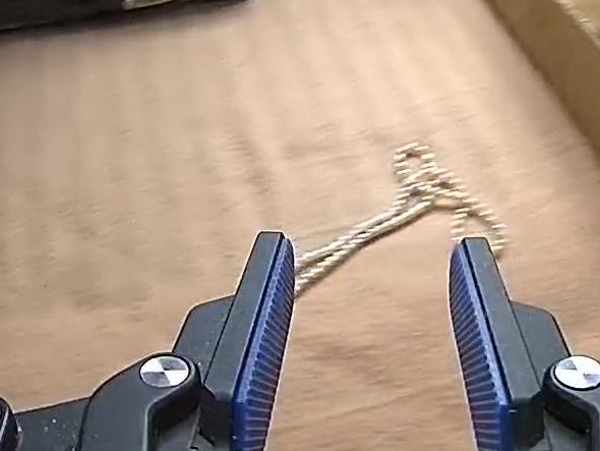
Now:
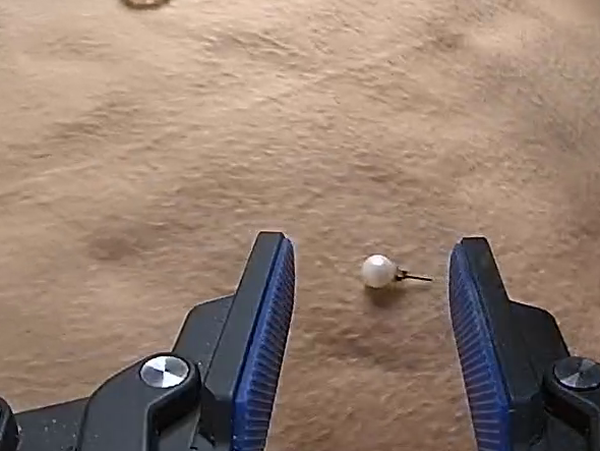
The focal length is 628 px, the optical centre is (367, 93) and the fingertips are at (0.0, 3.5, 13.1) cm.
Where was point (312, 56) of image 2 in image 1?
[399, 373]
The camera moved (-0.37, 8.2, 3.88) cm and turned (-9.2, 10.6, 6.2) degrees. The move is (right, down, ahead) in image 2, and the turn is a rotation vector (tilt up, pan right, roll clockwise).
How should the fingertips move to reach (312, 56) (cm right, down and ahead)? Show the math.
In image 1: (399, 373)
Lens distortion: too large to triangulate
Estimated depth ≈ 19.8 cm
Right of the camera = (x − centre x) × depth ÷ focal length = (312 − 367) × 19.8 ÷ 628 = -1.7 cm
Down from the camera = (y − centre y) × depth ÷ focal length = (56 − 93) × 19.8 ÷ 628 = -1.2 cm
Offset = (right, down, depth) − fingertips = (-1.7, -1.2, 19.8) − (0.0, 3.5, 13.1) = (-1.7, -4.7, 6.7) cm
Between the fingers? no
